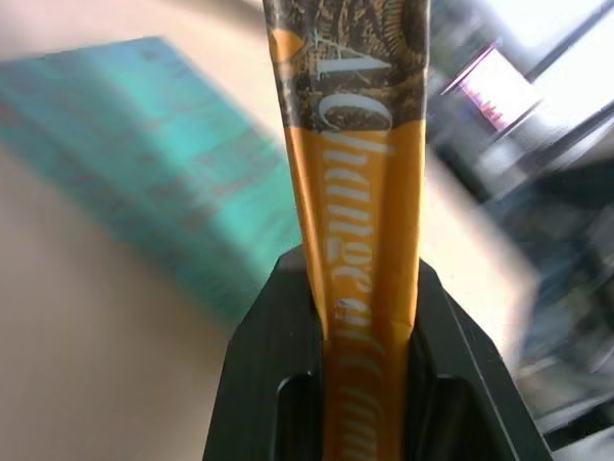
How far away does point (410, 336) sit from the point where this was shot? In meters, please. 0.061
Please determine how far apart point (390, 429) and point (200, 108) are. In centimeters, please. 28.3
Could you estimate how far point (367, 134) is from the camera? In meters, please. 0.058
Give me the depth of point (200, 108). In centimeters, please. 30.1
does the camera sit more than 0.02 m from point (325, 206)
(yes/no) yes
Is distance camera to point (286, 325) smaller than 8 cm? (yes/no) yes
